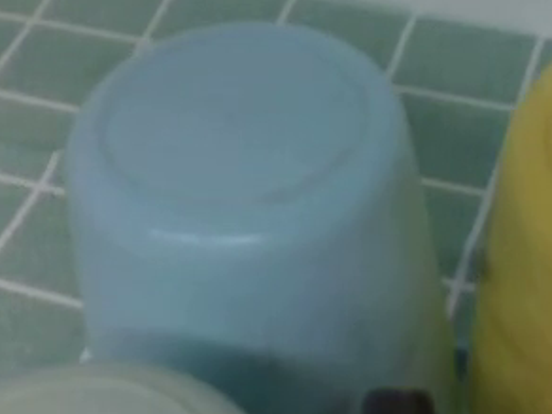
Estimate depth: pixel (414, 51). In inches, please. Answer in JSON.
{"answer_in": 15.6}
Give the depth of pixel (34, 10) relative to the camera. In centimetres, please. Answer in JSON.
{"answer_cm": 42.9}
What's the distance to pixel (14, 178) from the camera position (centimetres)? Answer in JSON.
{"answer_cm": 37.8}
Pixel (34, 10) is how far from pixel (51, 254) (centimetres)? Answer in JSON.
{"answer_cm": 11.5}
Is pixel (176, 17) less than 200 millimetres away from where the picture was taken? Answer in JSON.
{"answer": false}
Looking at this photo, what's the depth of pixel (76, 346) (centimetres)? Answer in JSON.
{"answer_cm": 33.3}
